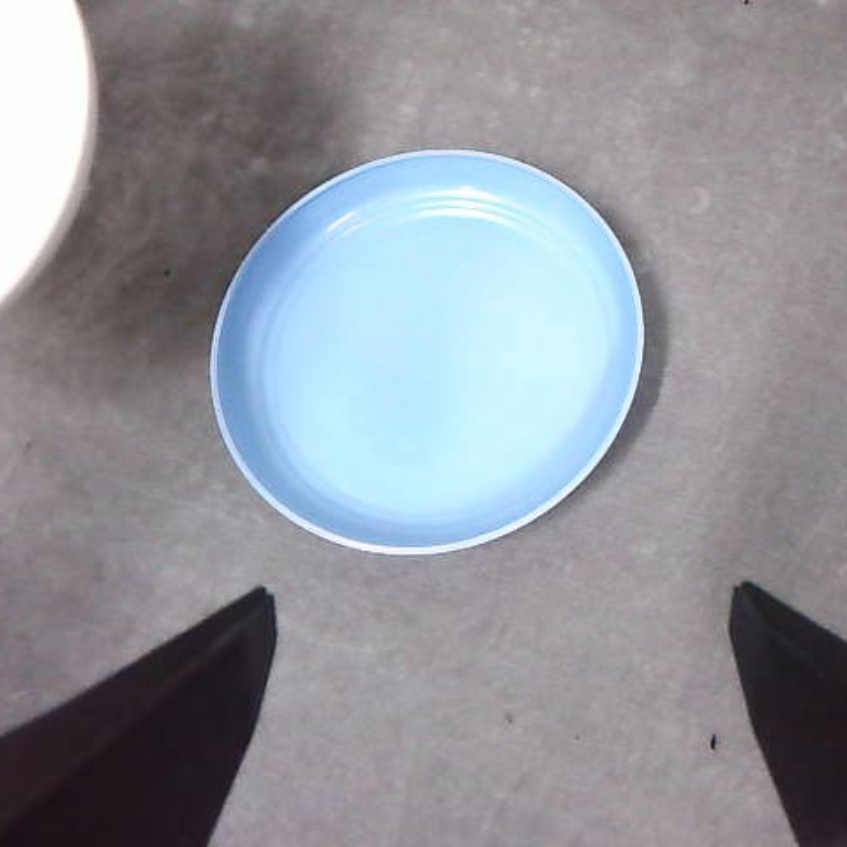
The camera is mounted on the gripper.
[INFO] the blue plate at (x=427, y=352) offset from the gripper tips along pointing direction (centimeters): 26
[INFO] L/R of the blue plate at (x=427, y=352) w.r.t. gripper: left
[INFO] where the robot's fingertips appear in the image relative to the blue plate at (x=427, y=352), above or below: below
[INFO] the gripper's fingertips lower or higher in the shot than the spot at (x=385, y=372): lower
